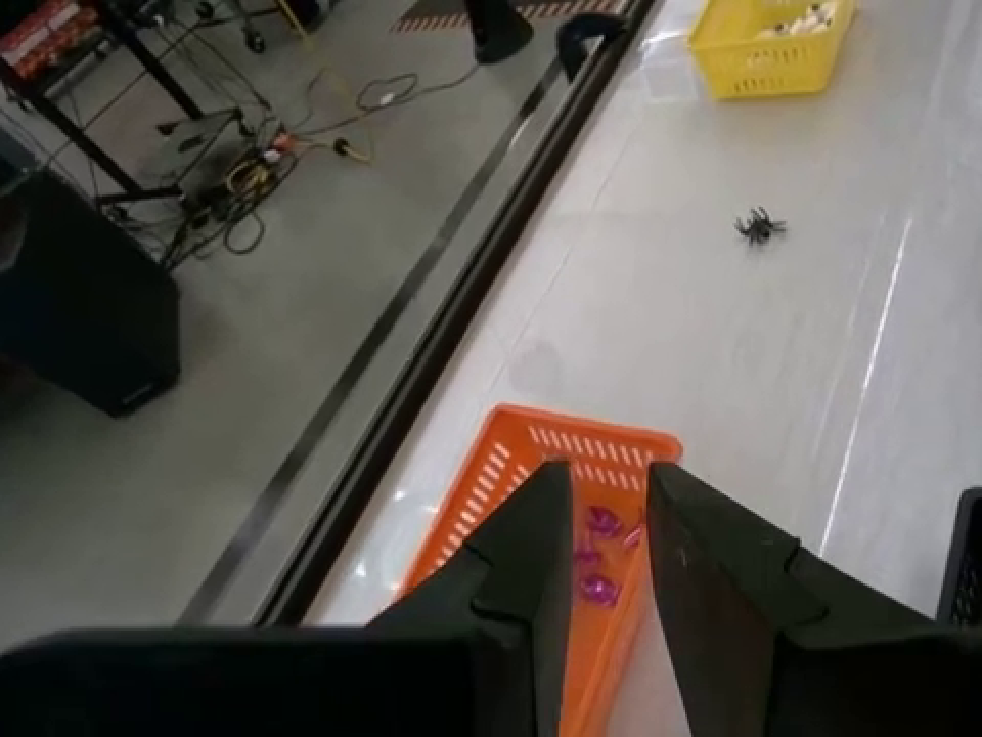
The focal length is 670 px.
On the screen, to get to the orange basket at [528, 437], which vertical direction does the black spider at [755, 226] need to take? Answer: down
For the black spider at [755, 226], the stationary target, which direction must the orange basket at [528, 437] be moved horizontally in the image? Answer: right
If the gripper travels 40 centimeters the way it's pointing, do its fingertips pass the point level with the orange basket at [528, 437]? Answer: Yes.
